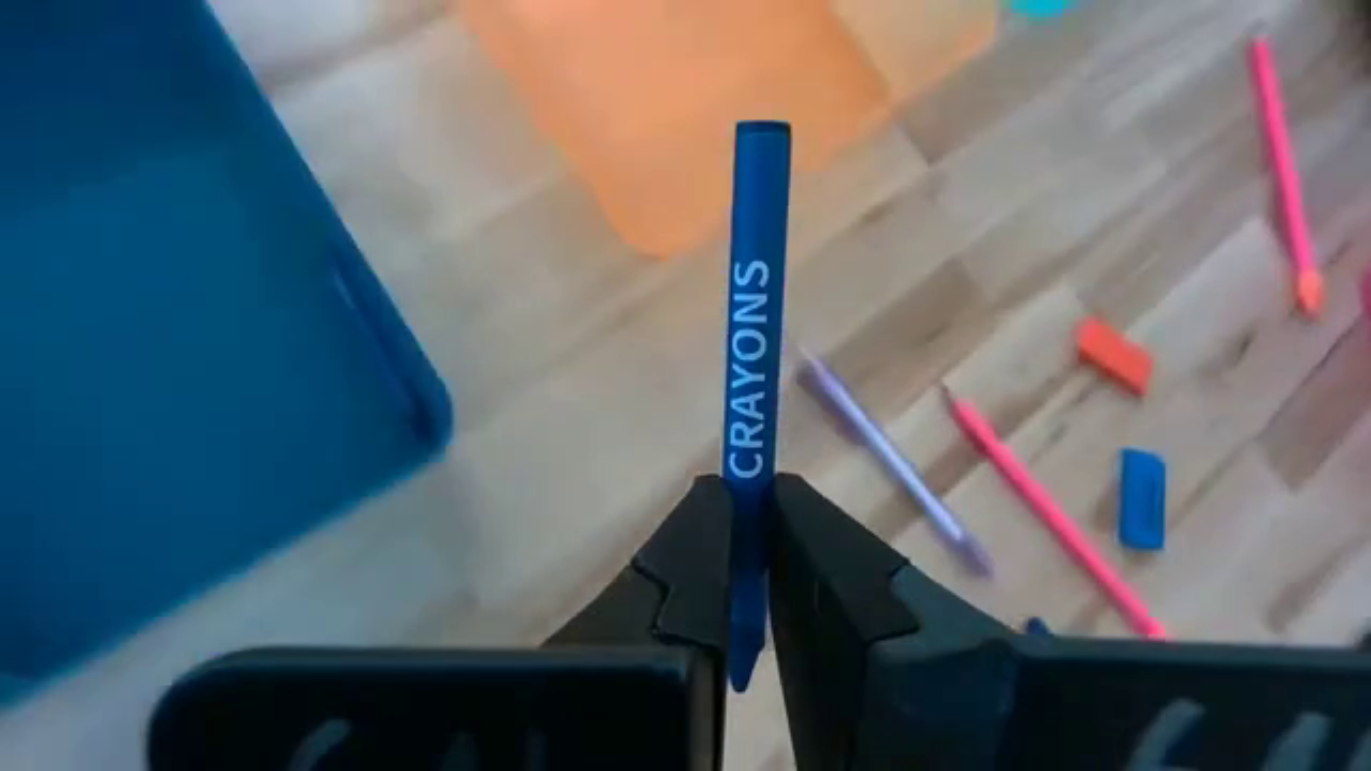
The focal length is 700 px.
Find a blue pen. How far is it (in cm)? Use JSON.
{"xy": [763, 138], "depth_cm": 8.8}
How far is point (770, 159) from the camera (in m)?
0.089
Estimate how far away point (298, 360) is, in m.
0.274
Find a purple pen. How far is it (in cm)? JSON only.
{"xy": [836, 397], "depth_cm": 32.4}
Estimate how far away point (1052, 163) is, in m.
0.380
